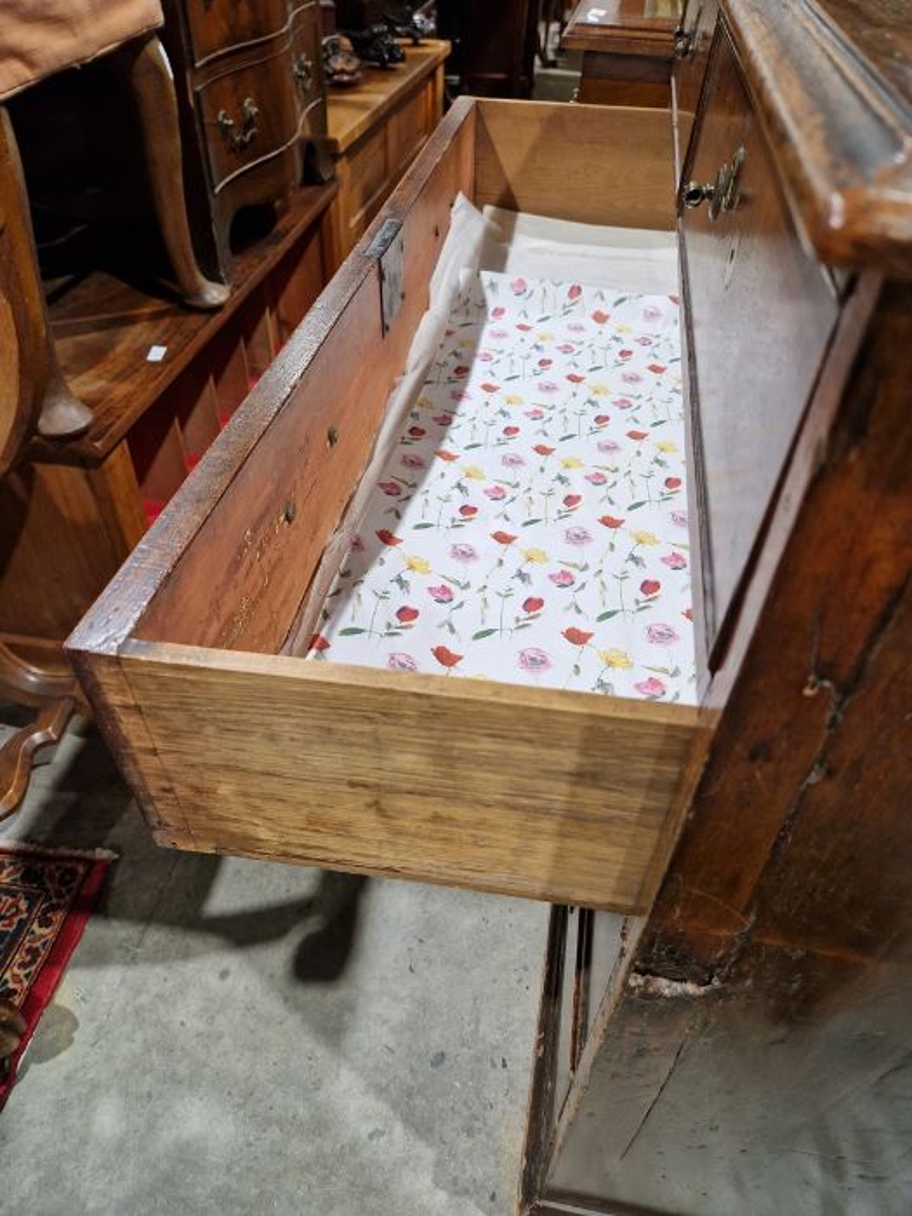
- estimated depth of the wooden plank at column 412, row 773 (meters): 0.8
- camera range to the surface at column 47, row 600 (meters): 1.7
- Euclidean distance the floral drawer liner paper at column 532, row 504 to the wooden table leg at column 165, row 160 (meters): 0.8
- the wooden table leg at column 165, row 160 camera range (meters): 1.6
